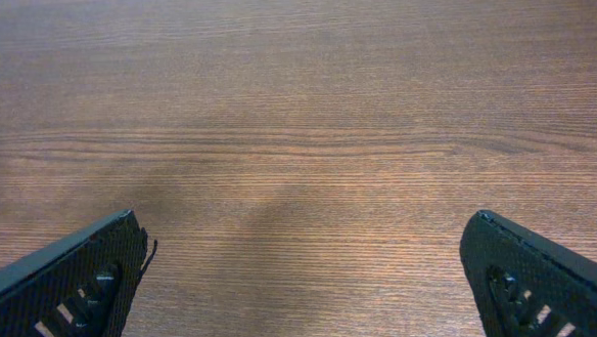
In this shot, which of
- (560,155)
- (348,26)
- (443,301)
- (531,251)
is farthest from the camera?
(348,26)

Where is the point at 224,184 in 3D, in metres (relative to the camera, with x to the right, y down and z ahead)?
(-0.060, 0.013, 0.270)

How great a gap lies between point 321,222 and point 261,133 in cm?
10.3

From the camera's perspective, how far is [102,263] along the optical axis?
80 millimetres

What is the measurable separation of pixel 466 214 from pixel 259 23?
1.044 feet

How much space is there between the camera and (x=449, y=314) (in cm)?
19.7

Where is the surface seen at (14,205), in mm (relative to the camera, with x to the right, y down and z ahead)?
(-239, 31, 280)

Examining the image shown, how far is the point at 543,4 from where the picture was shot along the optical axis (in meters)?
0.370

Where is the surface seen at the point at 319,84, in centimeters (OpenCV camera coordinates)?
(2.1, -8.3, 32.7)

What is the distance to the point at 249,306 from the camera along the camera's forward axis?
21.2cm

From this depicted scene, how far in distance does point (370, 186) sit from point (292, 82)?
0.142m

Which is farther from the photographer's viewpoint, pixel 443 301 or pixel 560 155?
pixel 560 155

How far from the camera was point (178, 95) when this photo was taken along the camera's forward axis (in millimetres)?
340

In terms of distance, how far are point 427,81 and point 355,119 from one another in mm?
85

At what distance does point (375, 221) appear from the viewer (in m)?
0.237

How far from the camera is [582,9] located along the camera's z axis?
356 mm

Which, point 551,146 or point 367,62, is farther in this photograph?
point 367,62

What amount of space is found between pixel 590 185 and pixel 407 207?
0.437ft

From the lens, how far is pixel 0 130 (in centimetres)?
33.9

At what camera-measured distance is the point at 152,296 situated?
223mm

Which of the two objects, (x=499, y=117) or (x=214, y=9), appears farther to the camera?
(x=214, y=9)

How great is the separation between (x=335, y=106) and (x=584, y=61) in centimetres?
24.1

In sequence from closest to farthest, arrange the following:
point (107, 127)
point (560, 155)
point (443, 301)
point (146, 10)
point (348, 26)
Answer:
point (443, 301) → point (560, 155) → point (107, 127) → point (348, 26) → point (146, 10)
